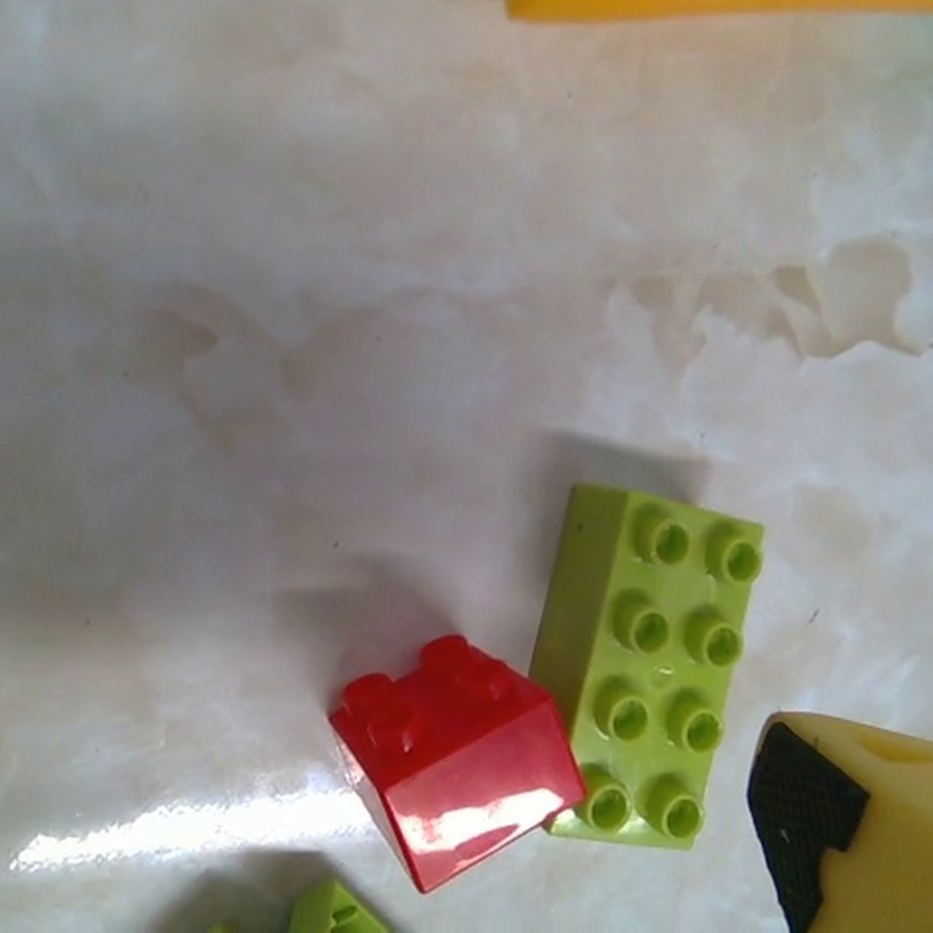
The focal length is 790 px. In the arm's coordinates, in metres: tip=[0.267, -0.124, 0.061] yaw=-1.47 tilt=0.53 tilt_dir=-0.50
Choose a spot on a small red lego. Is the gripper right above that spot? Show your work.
Small red lego: pixel (457, 748)
Where the gripper would land: (274, 642)
Error right in the image ≈ 0.023 m
Error up in the image ≈ -0.010 m
Image right, in the arm's axes = (cos(yaw), sin(yaw)) = (cos(-1.47), sin(-1.47)) = (0.101, -0.995)
Image up, in the arm's axes = (-sin(yaw), cos(yaw)) = (0.995, 0.101)
Move = error right × image right + error up × image up = 0.023 × (0.101, -0.995) + (-0.010) × (0.995, 0.101) = (-0.008, -0.024) m
New position = tip + move = (0.267, -0.124) + (-0.008, -0.024) = (0.259, -0.148) m
Distance to move = √((-0.008)² + (-0.024)²) = 0.025 m
Lined up (within 0.02 m)? 0.025 ≥ 0.02, so no
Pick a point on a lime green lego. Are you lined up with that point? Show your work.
Lime green lego: pixel (638, 648)
Where the gripper would land: (274, 642)
Error right in the image ≈ 0.061 m
Error up in the image ≈ 0.001 m
Image right, in the arm's axes = (cos(yaw), sin(yaw)) = (cos(-1.47), sin(-1.47)) = (0.101, -0.995)
Image up, in the arm's axes = (-sin(yaw), cos(yaw)) = (0.995, 0.101)
Move = error right × image right + error up × image up = 0.061 × (0.101, -0.995) + 0.001 × (0.995, 0.101) = (0.007, -0.061) m
New position = tip + move = (0.267, -0.124) + (0.007, -0.061) = (0.274, -0.185) m
Distance to move = √(0.007² + (-0.061)²) = 0.061 m
Lined up (within 0.02 m)? 0.061 ≥ 0.02, so no
